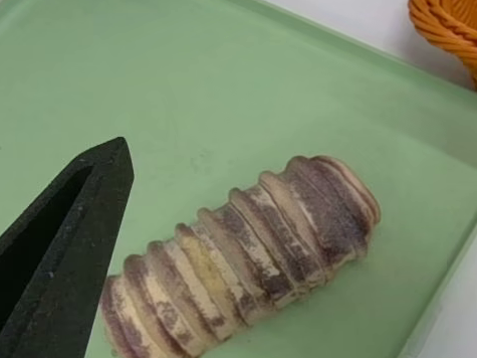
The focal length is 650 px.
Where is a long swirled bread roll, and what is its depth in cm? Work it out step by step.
Pixel: (262, 248)
Opposite edges: (108, 337), (364, 186)
Span in pixels = sqrt((364 - 108)^2 + (337 - 186)^2) = 297 px
Physical span: about 14.9 cm
Distance = focal length * physical span / span in pixels = 650 * 14.9 / 297 = 32.6 cm
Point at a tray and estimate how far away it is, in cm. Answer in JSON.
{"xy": [124, 49], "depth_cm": 45.6}
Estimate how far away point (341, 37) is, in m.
0.43
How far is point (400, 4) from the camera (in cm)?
45.7
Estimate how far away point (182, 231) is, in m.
0.33
